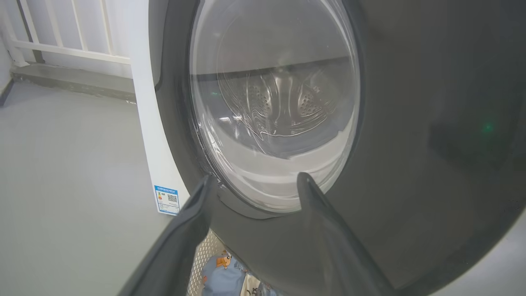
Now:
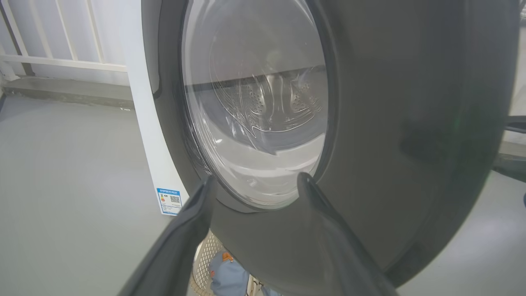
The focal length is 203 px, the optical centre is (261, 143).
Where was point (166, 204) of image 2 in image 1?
[163, 202]
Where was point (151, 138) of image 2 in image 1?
[151, 134]
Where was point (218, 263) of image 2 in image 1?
[211, 268]
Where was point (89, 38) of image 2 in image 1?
[100, 30]
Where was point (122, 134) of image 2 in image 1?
[126, 127]
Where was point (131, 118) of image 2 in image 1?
[134, 112]
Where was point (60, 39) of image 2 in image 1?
[71, 29]
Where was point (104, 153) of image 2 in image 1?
[106, 146]
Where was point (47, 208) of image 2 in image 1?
[43, 197]
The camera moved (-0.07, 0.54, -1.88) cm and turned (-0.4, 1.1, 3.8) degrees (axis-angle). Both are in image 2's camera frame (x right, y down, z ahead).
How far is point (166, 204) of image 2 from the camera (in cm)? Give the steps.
In image 1: (163, 202)
Lens distortion: small
Without the rotation = (163, 202) rotated by (0.4, -1.1, -3.8) degrees = (162, 208)
Disparity in x = 162 - 166 = -4 px, too small to triangulate
Depth by eye ≈ 59.5 cm
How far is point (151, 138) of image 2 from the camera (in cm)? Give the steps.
In image 1: (151, 134)
Lens distortion: small
Without the rotation = (151, 134) rotated by (0.4, -1.1, -3.8) degrees = (145, 140)
Disparity in x = 145 - 151 = -6 px, too small to triangulate
Depth by eye ≈ 48.3 cm
